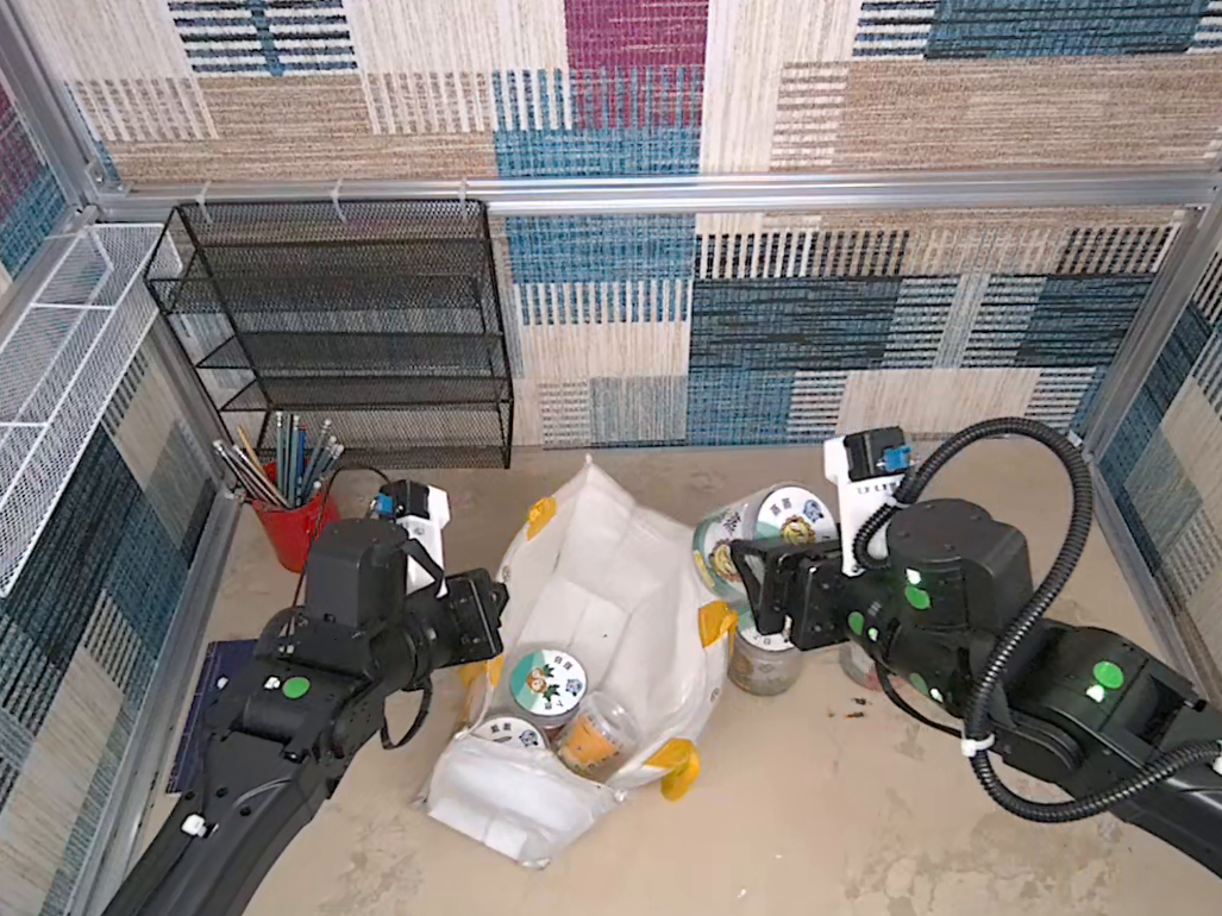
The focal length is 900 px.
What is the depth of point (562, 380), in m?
1.183
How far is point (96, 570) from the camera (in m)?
0.971
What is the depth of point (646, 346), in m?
1.147
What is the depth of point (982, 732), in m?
0.477
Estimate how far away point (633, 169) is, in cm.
95.7
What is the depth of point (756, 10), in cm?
83.2
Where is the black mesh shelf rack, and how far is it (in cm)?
(373, 332), 111.5 cm
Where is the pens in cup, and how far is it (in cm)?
(287, 474), 106.4 cm
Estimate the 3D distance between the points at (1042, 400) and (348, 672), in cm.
102.0
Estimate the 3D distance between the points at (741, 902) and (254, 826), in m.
0.522
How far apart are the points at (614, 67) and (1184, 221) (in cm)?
66.0
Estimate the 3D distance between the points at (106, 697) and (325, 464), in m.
0.342
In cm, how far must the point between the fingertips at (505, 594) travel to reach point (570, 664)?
17.0
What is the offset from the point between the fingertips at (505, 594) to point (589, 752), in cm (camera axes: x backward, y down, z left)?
-7.9, 15.5, -7.0
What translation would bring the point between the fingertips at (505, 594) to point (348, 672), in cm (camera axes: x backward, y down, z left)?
20.3, 3.8, 7.3
